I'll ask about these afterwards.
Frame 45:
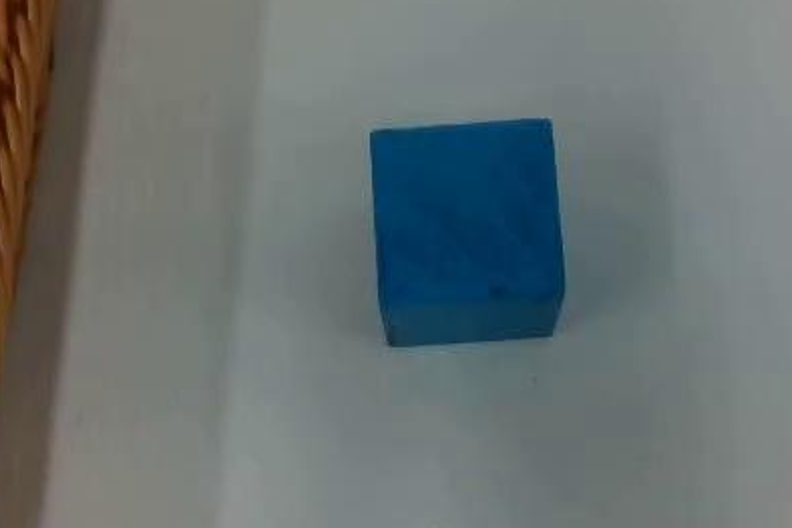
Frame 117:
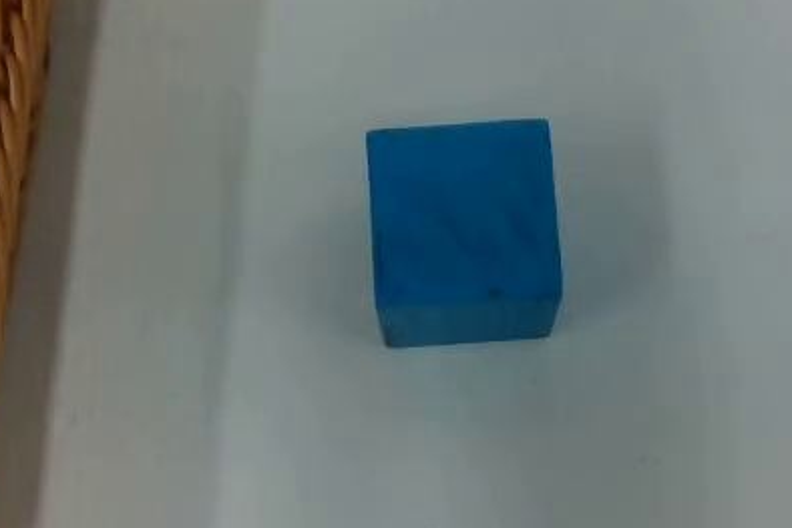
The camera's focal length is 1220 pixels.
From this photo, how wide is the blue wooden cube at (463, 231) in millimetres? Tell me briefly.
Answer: To fit around the blue wooden cube at (463, 231), the fingers should spread 48 millimetres.
